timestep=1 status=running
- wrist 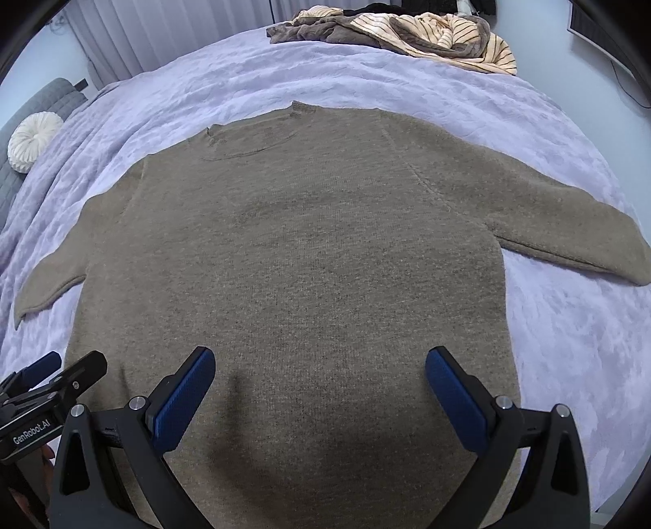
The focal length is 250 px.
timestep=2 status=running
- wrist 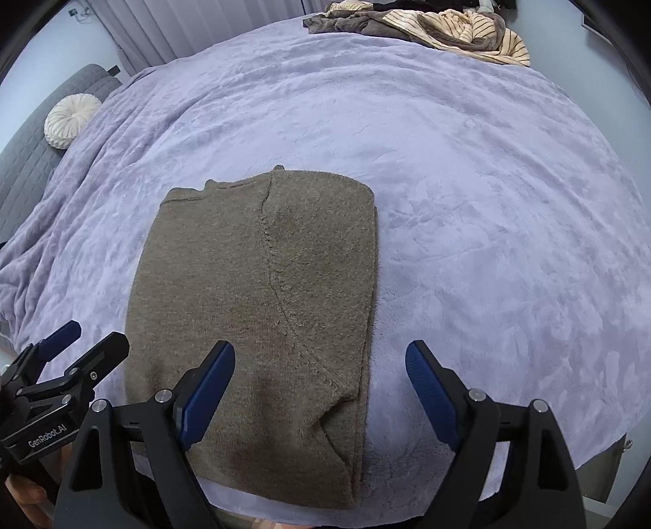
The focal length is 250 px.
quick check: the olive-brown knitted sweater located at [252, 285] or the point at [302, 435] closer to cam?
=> The point at [302, 435].
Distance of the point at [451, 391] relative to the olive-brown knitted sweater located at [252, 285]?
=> Roughly 13.8 cm.
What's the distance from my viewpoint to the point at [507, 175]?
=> Roughly 20.5 cm.
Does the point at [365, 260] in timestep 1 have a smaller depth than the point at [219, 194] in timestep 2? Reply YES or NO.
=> YES.
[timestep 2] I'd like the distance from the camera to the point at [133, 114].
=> Roughly 61.2 cm.
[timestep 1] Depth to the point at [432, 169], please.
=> Roughly 20.2 cm.
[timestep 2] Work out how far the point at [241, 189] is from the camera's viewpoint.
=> Roughly 21.8 cm.
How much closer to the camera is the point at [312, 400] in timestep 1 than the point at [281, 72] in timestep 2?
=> 27.1 cm.
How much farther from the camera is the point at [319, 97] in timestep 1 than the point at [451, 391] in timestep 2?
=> 19.5 cm.
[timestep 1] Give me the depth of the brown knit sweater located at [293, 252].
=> Roughly 17.7 cm.
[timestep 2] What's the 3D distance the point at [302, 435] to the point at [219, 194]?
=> Roughly 22.1 cm.
